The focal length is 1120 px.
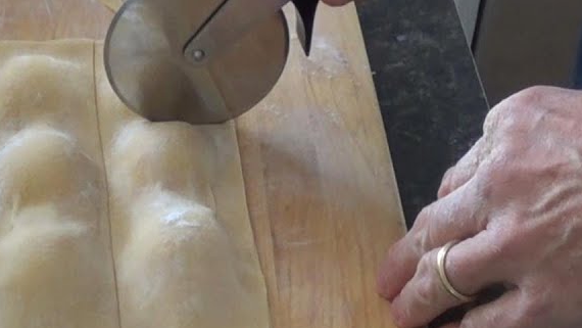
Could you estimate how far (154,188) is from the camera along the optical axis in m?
0.83

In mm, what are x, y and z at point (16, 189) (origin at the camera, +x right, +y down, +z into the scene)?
(-200, 19, 805)

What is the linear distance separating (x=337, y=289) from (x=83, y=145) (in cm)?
23

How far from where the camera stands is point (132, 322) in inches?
29.1

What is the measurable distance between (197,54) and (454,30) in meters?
0.30

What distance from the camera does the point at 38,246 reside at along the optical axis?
0.75 m

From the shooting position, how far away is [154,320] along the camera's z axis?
74cm

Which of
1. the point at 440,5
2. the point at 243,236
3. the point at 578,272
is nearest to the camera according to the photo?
the point at 578,272

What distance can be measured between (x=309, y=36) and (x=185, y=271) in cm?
22

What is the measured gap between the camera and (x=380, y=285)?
79 cm

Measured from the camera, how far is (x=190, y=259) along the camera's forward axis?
2.50ft

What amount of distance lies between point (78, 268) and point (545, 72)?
1.53m

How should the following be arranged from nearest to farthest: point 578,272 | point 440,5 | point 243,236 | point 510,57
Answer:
point 578,272
point 243,236
point 440,5
point 510,57

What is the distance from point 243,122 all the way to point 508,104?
0.80ft

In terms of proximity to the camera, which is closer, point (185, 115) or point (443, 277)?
point (443, 277)

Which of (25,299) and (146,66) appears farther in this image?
(146,66)

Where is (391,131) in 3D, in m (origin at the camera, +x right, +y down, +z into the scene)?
(0.08, -0.03, 0.95)

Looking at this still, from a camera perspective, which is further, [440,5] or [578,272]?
[440,5]

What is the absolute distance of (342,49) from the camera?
1.01 meters

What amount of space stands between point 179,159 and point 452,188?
21 centimetres

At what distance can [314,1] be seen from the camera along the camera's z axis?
0.88 m

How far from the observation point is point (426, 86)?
3.28ft

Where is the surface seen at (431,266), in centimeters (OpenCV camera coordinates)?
(9, 7, 73)
